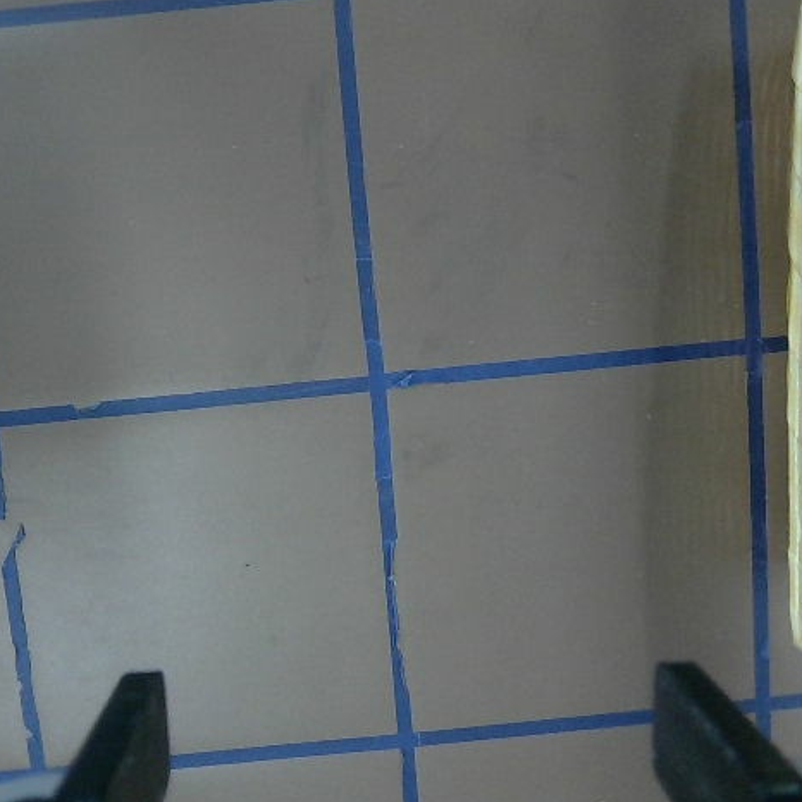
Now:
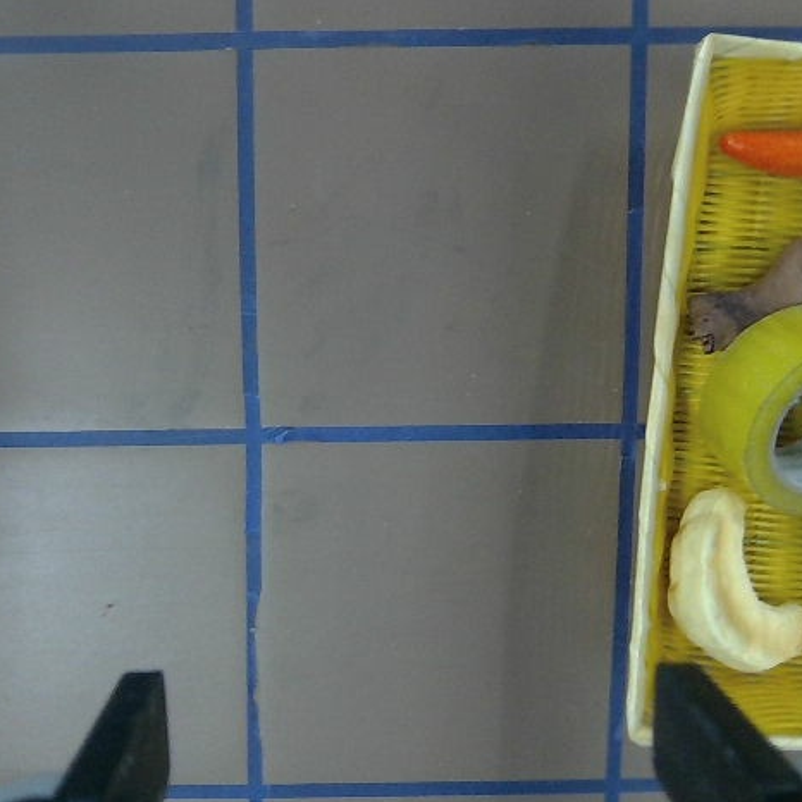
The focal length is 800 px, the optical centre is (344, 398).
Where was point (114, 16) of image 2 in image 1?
out of view
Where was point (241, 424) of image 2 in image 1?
[364, 371]
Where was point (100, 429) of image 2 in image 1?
[224, 388]
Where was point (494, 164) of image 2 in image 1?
[600, 87]
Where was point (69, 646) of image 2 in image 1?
[208, 610]
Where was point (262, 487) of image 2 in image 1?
[390, 434]
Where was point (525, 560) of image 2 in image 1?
[658, 484]
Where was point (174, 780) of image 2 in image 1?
[326, 737]
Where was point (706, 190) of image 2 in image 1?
out of view
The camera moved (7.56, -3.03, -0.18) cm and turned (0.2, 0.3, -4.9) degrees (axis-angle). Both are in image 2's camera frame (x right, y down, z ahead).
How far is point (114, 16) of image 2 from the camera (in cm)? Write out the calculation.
Same point in image 1: out of view, so can't triangulate
Estimated depth ≈ 47.1 cm
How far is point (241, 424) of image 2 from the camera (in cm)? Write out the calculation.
Same point in image 1: (364, 371)
Lens distortion: small
With the camera's turn undone = (364, 371) rotated by (-0.2, -0.3, 4.9) degrees = (362, 375)
Parallax in x = 362 - 241 = 121 px
Pixels from centre = 362 - 344 = 18 px
Depth = (focal length × move right - pixels from centre × move ahead) / parallax = (800 × 7.56 - 18 × (-0.18)) / 121 = (6048 - (-3.24)) / 121 = 6051.24 / 121 = 50.0 cm
